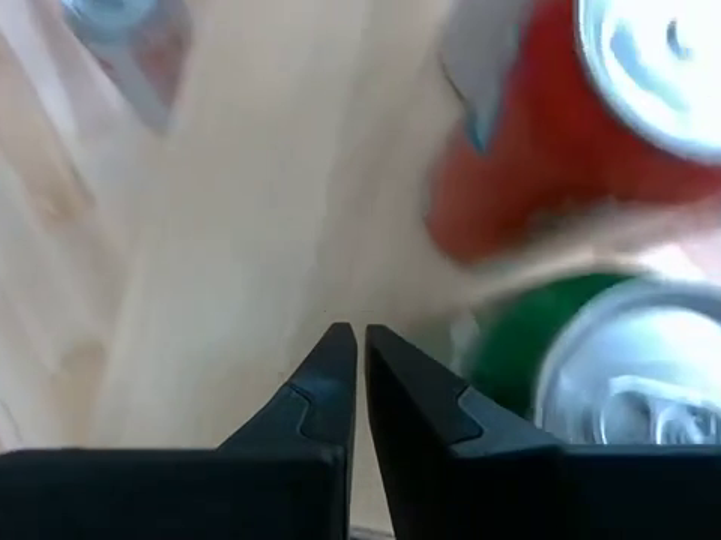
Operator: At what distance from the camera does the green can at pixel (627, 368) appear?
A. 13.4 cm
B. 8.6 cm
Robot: B
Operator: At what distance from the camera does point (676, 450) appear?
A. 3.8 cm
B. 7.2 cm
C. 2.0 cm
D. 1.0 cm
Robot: A
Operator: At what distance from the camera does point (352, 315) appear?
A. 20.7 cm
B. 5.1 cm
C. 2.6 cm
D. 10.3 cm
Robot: A
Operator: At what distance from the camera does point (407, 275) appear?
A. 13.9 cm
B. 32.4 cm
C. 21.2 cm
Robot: C
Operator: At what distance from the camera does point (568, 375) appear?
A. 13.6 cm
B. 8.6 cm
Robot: B
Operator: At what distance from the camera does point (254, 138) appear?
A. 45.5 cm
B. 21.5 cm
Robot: B
